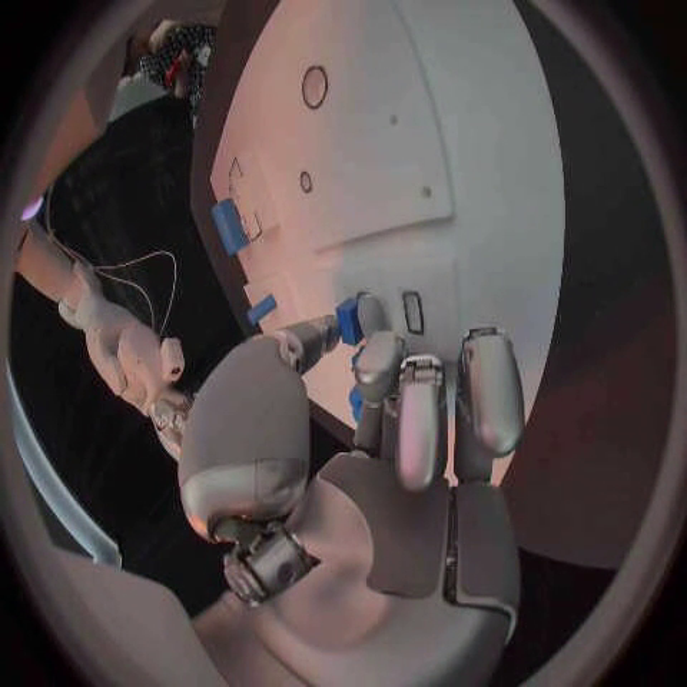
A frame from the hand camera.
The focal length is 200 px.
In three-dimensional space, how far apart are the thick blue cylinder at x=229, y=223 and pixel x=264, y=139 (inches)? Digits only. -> 4.7
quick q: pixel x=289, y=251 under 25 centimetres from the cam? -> yes
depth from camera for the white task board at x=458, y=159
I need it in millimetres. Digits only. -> 61
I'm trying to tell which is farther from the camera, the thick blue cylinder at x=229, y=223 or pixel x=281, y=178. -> thick blue cylinder at x=229, y=223
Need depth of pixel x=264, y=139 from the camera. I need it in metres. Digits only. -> 0.119
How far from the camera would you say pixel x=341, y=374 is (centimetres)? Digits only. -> 23.4
